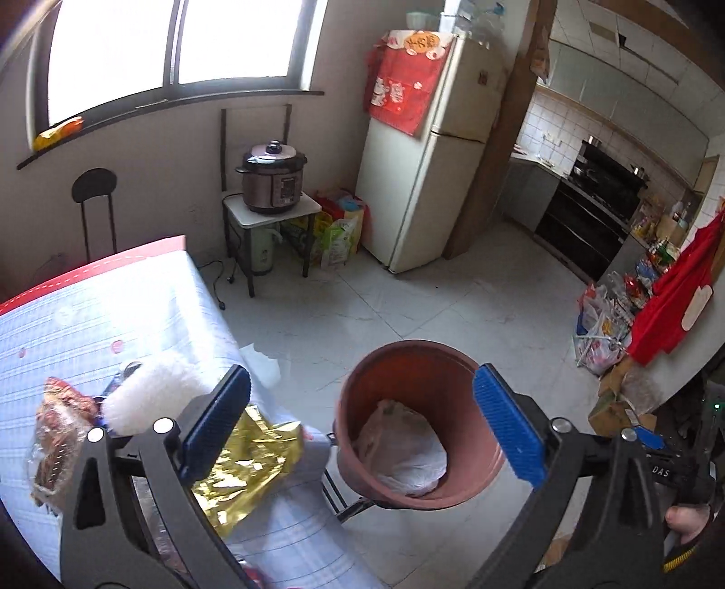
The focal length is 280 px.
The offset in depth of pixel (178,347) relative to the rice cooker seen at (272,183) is -71.3 cm.
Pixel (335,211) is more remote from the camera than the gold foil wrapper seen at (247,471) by 135.5 cm.
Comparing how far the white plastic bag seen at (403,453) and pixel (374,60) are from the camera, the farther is pixel (374,60).
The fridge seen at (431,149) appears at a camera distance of 114.0 cm.
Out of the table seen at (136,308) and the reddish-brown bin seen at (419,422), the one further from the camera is the reddish-brown bin.
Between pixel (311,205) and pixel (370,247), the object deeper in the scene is pixel (370,247).
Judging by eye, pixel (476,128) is 119.5 cm from the camera.
